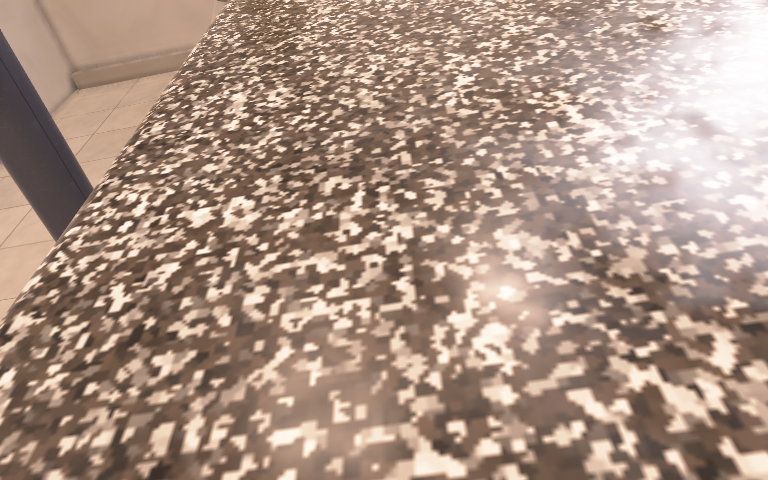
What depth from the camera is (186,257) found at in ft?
0.751

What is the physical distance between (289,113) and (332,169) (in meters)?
0.078

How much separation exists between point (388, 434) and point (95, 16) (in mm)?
3665

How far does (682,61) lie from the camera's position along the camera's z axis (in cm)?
28.5

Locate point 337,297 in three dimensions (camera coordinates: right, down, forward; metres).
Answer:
(-0.016, 0.020, 0.193)

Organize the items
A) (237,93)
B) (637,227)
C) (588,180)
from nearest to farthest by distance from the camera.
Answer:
(637,227) → (588,180) → (237,93)

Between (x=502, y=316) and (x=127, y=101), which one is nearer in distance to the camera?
(x=502, y=316)

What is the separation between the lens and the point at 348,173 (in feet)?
0.847

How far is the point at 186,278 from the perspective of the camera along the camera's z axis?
0.714 ft

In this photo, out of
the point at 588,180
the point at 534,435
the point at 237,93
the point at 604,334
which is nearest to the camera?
the point at 534,435

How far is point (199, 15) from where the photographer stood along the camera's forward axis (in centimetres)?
318.0

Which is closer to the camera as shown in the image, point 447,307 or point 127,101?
point 447,307

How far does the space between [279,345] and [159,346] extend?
0.142ft

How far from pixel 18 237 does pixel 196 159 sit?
215.0 cm

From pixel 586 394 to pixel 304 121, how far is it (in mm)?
219

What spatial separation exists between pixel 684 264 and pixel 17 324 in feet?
0.777

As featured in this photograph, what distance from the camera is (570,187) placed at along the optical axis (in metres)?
0.219

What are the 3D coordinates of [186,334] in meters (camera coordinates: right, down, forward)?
(-0.067, 0.032, 0.193)

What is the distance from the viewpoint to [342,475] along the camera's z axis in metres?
0.141

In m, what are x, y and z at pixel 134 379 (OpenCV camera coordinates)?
(-0.080, 0.044, 0.180)

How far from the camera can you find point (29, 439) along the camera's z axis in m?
0.169

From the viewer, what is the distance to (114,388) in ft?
0.587
